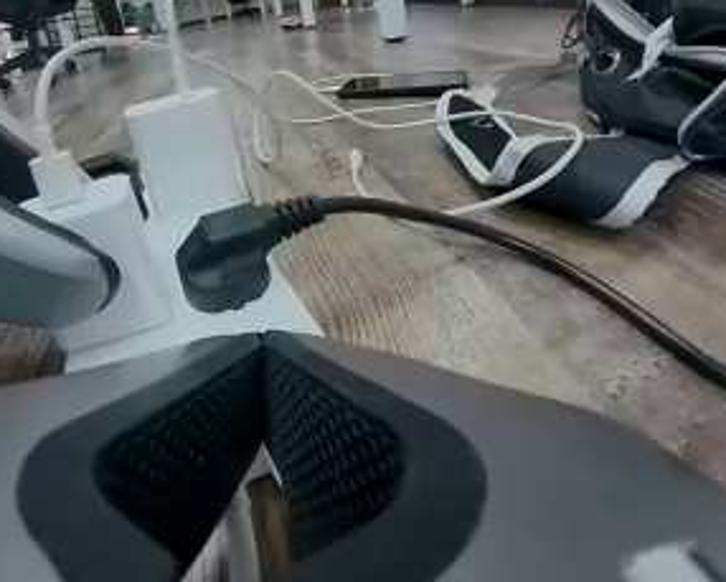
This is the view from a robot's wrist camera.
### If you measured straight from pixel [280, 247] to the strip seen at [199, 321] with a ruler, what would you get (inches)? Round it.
Approximately 3 in

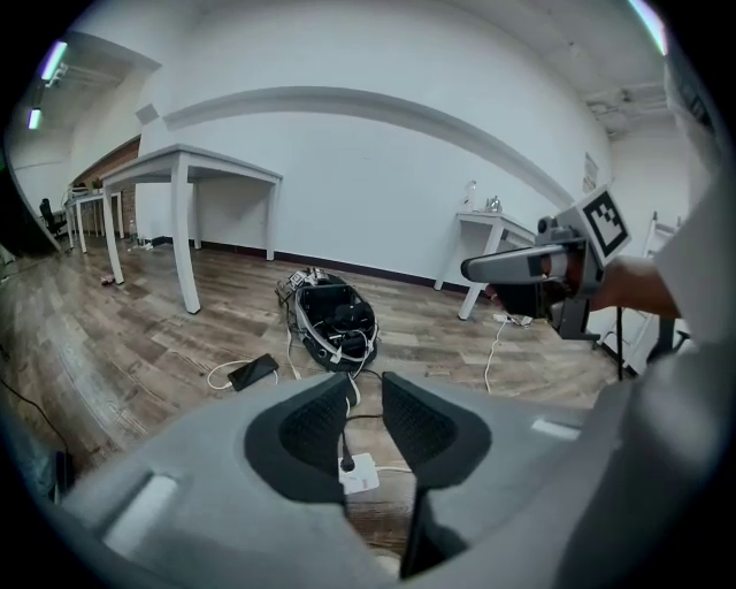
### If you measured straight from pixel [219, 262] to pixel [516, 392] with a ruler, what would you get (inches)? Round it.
Approximately 86 in

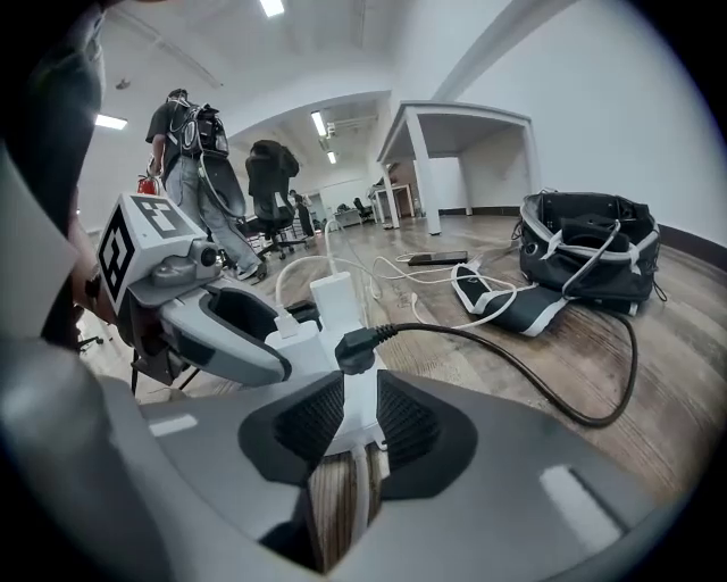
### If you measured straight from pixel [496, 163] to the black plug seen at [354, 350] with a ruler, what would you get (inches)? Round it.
Approximately 76 in

